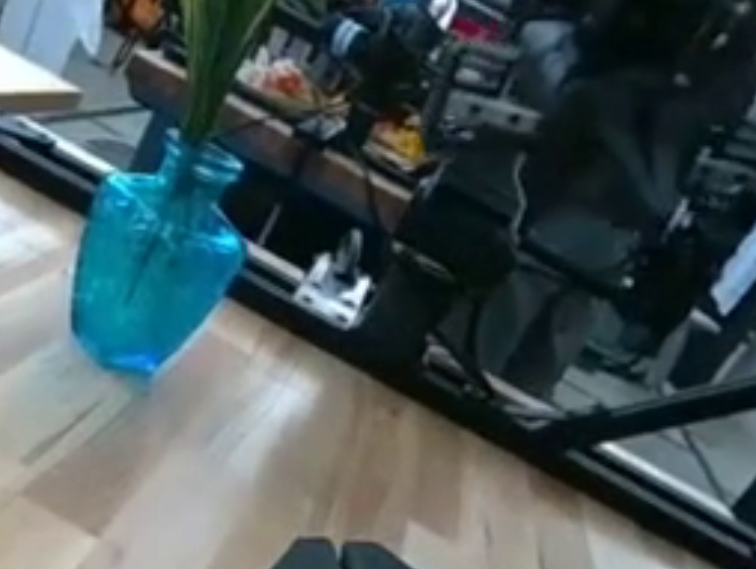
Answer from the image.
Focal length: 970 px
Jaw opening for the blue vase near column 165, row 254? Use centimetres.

roughly 8.2 cm

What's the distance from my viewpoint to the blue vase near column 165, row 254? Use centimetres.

roughly 50.2 cm

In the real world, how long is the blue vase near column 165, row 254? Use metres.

roughly 0.125 m

